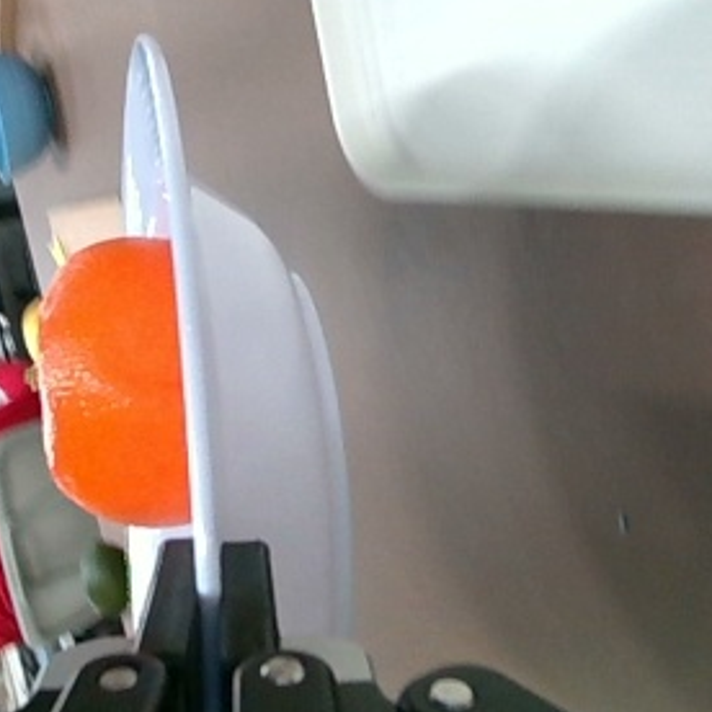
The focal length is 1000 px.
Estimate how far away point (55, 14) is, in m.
0.877
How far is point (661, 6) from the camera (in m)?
0.252
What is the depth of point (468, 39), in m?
0.329
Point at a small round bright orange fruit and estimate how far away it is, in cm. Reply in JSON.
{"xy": [112, 380], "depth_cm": 19.0}
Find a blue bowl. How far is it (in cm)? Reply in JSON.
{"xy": [14, 96], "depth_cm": 94.7}
